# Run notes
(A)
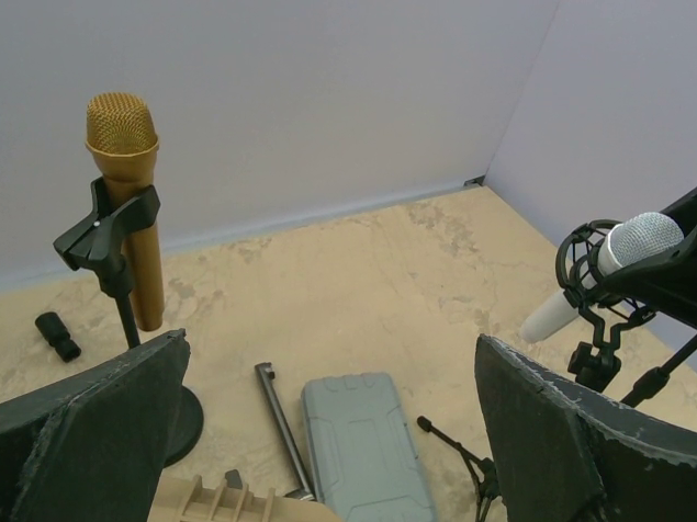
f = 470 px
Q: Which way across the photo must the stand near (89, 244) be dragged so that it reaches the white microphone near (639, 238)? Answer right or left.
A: right
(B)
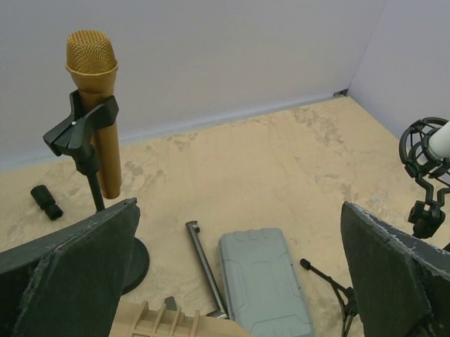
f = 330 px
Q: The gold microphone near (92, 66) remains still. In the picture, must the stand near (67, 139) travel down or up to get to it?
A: up
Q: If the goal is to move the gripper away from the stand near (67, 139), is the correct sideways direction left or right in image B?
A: right
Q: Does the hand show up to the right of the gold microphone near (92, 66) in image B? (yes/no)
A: yes
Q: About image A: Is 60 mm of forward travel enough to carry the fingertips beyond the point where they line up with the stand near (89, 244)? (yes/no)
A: no
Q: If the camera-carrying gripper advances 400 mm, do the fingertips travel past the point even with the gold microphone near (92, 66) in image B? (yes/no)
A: yes
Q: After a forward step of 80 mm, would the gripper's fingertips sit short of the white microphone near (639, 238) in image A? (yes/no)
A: yes
